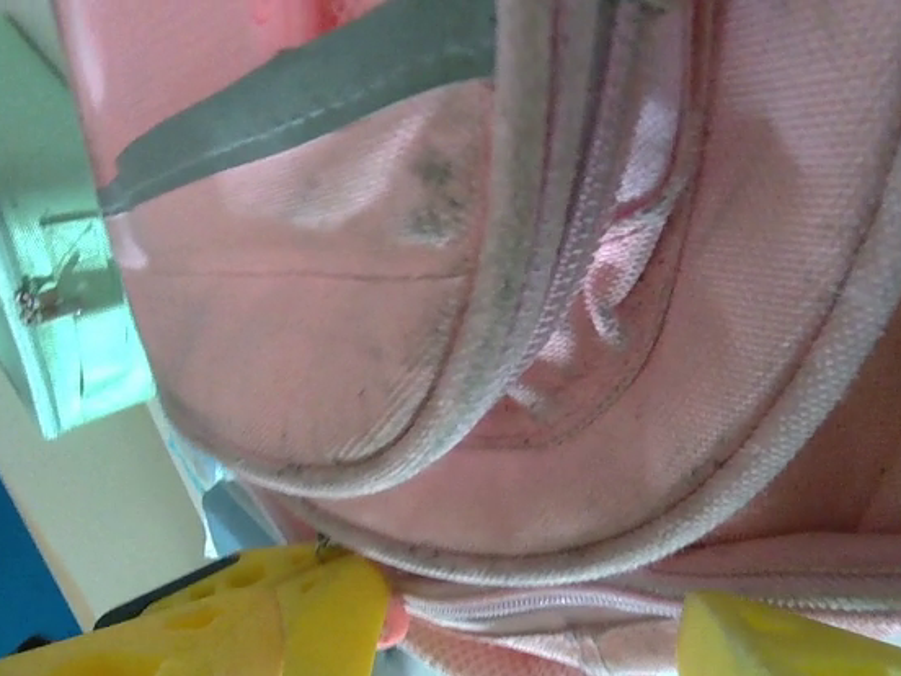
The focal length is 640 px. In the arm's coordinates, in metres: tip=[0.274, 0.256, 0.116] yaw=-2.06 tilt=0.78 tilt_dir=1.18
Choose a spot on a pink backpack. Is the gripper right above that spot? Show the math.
Pink backpack: at (585, 309)
Where the gripper would land: (577, 543)
Gap right in the picture ≈ -0.009 m
Gap up in the picture ≈ 0.037 m
Picture right, in the arm's axes = (cos(yaw), sin(yaw)) = (cos(-2.06), sin(-2.06)) = (-0.470, -0.883)
Picture up, in the arm's axes = (-sin(yaw), cos(yaw)) = (0.883, -0.470)
Move = gap right * picture right + gap up * picture up = -0.009 * (-0.470, -0.883) + 0.037 * (0.883, -0.470) = (0.037, -0.009) m
Goal = tip + move = (0.274, 0.256) + (0.037, -0.009) = (0.311, 0.247) m
Distance to move = sqrt(0.037^2 + (-0.009)^2) = 0.038 m
Lined up (within 0.02 m)? 0.038 >= 0.02, so no
